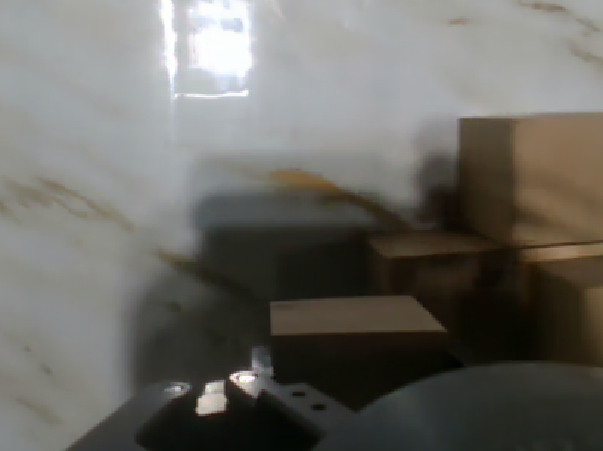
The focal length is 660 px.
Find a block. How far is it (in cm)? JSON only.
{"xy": [547, 164], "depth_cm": 29.6}
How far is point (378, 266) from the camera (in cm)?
32.5
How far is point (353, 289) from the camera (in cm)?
36.4
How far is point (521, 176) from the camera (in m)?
0.296
